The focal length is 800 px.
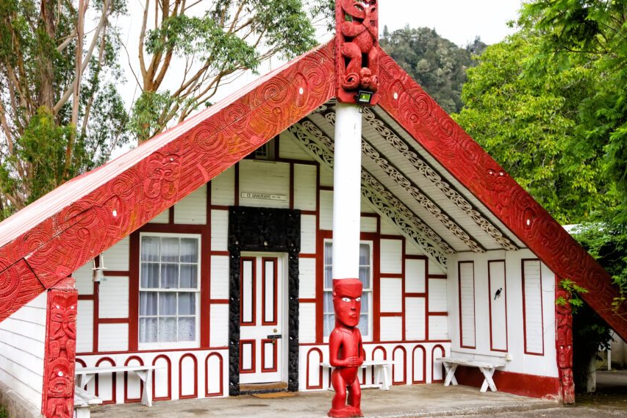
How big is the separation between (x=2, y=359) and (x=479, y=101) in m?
19.3

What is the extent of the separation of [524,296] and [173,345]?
16.2ft

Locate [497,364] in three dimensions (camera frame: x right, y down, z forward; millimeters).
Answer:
(2681, 2263, 11644)

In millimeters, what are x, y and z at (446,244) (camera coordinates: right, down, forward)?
(2091, 555, 12555)

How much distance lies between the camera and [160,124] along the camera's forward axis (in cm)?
2314

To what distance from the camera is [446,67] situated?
41.1 m

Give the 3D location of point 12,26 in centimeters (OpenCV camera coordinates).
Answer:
(-824, -499, 2211)

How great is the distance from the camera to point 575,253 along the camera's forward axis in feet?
35.7

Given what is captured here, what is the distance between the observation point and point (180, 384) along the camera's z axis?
10.8 meters

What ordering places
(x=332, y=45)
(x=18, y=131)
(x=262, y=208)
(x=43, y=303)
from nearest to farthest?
(x=43, y=303), (x=332, y=45), (x=262, y=208), (x=18, y=131)

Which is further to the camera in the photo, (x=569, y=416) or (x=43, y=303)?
(x=569, y=416)

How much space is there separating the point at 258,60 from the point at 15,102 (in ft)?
23.5

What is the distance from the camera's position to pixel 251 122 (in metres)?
8.80

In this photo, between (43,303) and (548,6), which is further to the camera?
(548,6)

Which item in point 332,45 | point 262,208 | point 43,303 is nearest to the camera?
point 43,303

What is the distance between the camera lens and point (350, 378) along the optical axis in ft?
29.9

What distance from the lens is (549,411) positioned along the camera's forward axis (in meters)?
10.3

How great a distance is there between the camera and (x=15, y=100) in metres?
23.5

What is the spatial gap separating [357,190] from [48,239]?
3499 millimetres

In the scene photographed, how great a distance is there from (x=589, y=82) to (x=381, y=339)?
1432 cm

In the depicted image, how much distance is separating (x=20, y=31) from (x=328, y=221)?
14301 mm

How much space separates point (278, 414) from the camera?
9569mm
